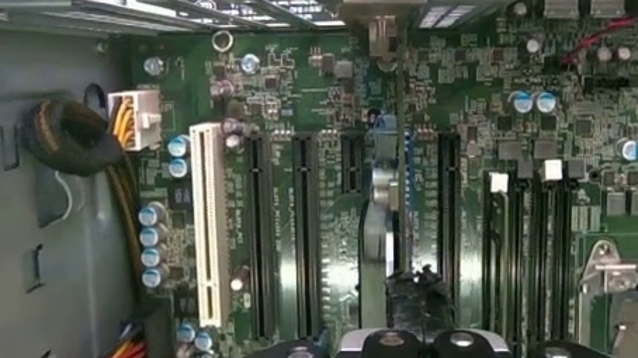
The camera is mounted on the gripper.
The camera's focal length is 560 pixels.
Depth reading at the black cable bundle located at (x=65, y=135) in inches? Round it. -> 7
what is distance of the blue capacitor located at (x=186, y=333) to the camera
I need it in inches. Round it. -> 9
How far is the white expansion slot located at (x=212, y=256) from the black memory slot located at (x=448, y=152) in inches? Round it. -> 4
